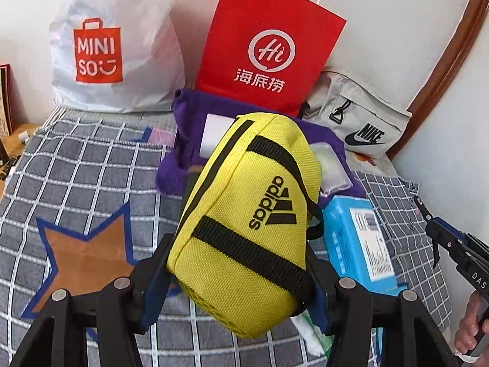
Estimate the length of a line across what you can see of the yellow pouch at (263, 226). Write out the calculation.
Real size ≈ 5.4 cm
Edges: (186, 202), (306, 240)
Apparent size = √((306 - 186)² + (240 - 202)²) = 126 px
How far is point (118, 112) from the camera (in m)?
0.345
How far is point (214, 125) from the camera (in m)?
0.355
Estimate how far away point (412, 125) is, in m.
0.613
